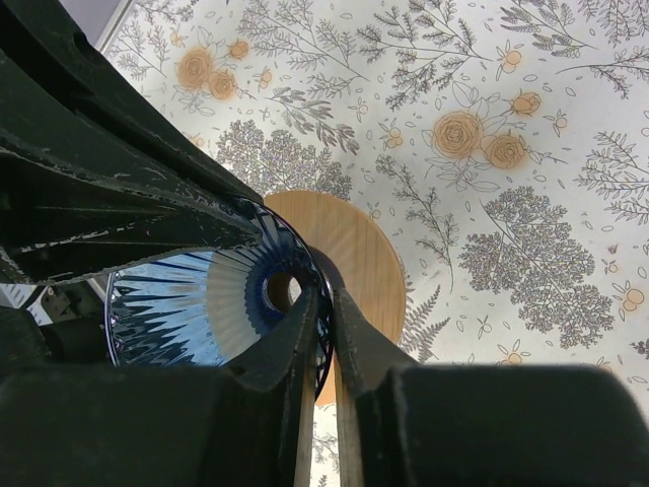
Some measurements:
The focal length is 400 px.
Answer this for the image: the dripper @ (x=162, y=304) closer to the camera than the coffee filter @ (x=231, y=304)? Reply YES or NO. YES
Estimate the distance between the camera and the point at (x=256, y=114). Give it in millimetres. It's 393 mm away.
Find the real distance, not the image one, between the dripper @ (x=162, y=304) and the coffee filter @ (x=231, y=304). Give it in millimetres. About 37 mm apart.
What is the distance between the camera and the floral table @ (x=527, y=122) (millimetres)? Its depth is about 309 mm.
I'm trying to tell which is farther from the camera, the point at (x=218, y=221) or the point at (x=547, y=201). The point at (x=547, y=201) sits farther back.
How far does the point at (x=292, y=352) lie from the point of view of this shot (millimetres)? Around 87 mm.
